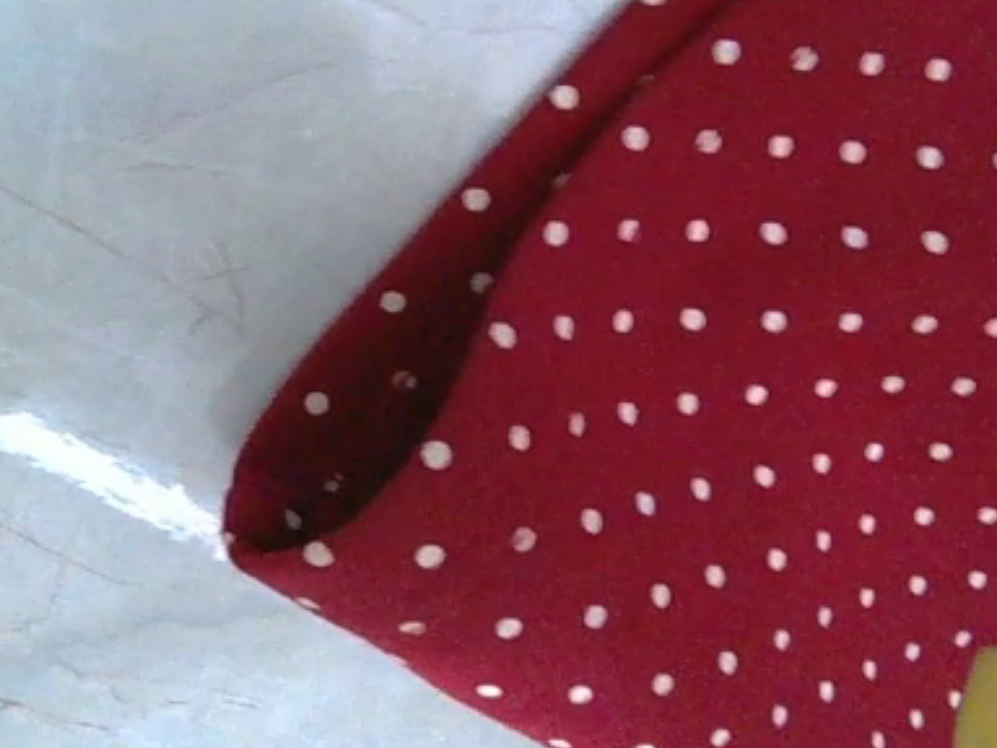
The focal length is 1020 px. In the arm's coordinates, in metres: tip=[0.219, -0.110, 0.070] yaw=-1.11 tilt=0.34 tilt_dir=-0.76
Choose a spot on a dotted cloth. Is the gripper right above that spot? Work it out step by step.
Dotted cloth: at (839, 354)
Spot straight below the gripper: (372, 527)
Error right in the image ≈ 0.073 m
Error up in the image ≈ 0.010 m
Image right, in the arm's axes = (cos(yaw), sin(yaw)) = (cos(-1.11), sin(-1.11)) = (0.445, -0.896)
Image up, in the arm's axes = (-sin(yaw), cos(yaw)) = (0.896, 0.445)
Move = error right * image right + error up * image up = 0.073 * (0.445, -0.896) + 0.010 * (0.896, 0.445) = (0.041, -0.061) m
Goal = tip + move = (0.219, -0.110) + (0.041, -0.061) = (0.260, -0.171) m
Length of the move = sqrt(0.041^2 + (-0.061)^2) = 0.073 m
Lined up (within 0.02 m)? 0.073 >= 0.02, so no
